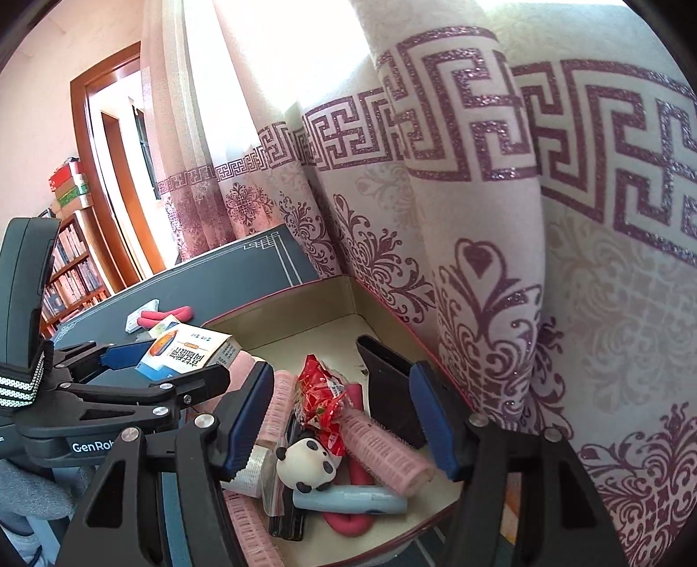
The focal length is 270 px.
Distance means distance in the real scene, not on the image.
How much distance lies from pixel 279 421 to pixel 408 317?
0.129m

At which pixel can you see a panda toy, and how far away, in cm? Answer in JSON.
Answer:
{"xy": [306, 469], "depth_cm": 11.9}

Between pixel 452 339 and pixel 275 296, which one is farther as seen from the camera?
pixel 275 296

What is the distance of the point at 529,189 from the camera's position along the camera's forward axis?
0.066 m

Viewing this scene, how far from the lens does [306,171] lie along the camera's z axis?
11.44 inches

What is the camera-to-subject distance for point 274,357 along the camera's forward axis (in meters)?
0.279

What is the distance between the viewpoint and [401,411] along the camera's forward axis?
14.9cm

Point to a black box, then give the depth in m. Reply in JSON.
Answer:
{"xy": [390, 389], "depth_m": 0.154}

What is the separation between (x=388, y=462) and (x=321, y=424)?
44 mm

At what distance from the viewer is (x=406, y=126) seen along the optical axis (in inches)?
3.28

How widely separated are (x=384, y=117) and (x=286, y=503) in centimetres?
24.2

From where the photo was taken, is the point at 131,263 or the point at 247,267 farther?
the point at 131,263

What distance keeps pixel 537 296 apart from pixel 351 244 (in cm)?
16.8

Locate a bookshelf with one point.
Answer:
[71, 273]

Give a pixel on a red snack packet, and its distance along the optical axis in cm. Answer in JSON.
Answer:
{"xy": [324, 397], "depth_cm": 15.7}

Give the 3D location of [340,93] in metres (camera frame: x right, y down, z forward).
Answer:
(-0.004, -0.126, 0.148)

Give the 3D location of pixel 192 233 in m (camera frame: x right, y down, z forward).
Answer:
(-0.510, -0.171, 0.781)

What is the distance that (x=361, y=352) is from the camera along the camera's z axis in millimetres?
172

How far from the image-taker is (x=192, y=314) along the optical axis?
0.378 m

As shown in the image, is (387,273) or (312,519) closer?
(312,519)

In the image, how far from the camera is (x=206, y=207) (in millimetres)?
739

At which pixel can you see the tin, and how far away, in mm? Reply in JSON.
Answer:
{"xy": [275, 300], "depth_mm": 283}
